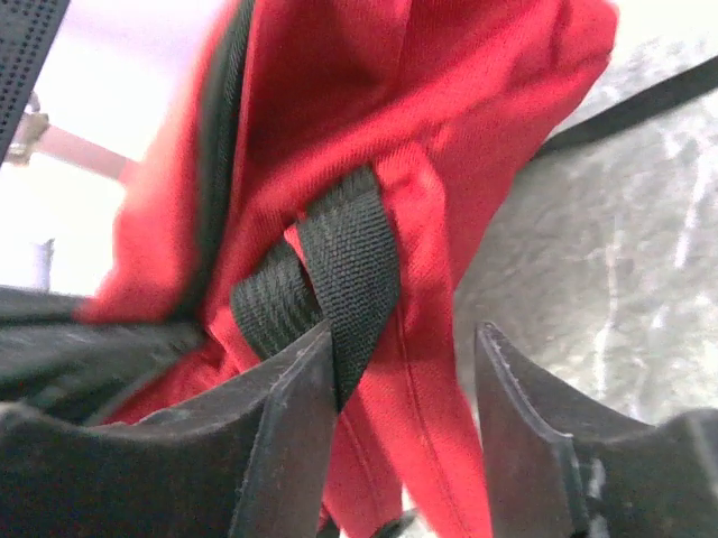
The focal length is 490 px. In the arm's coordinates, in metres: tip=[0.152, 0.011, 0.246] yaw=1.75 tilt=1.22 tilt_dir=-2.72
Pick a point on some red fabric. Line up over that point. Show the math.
Red fabric: pixel (425, 89)
Spot straight below the gripper: (407, 327)
Error right in the picture ≈ 0.017 m
Error up in the picture ≈ 0.068 m
Picture right, in the arm's axes = (cos(yaw), sin(yaw)) = (cos(1.75), sin(1.75)) = (-0.178, 0.984)
Picture up, in the arm's axes = (-sin(yaw), cos(yaw)) = (-0.984, -0.178)
Move = error right × picture right + error up × picture up = 0.017 × (-0.178, 0.984) + 0.068 × (-0.984, -0.178) = (-0.070, 0.005) m
New position = tip + move = (0.152, 0.011) + (-0.070, 0.005) = (0.082, 0.016) m
Length of the move = √((-0.070)² + 0.005²) = 0.070 m
Lined up to begin with (within 0.02 m)? 0.070 ≥ 0.02, so no
